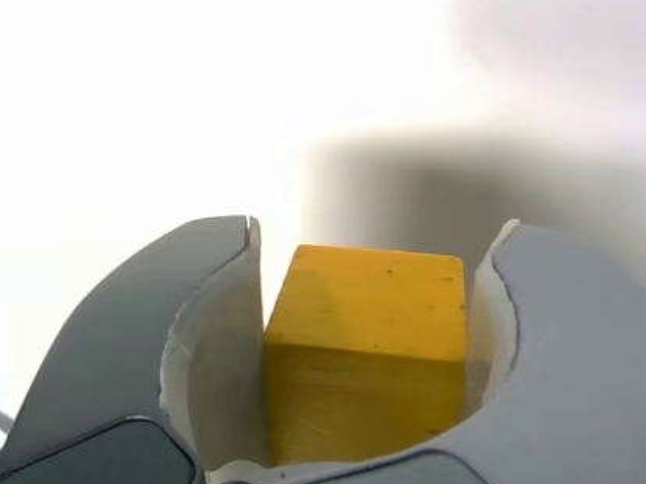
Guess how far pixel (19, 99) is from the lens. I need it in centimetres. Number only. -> 25.6
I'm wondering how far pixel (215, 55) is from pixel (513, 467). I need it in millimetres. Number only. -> 202
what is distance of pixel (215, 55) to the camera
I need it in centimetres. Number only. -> 23.1
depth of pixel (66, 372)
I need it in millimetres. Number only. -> 79
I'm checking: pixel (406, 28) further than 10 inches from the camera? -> No
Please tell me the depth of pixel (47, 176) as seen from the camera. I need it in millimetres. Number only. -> 271
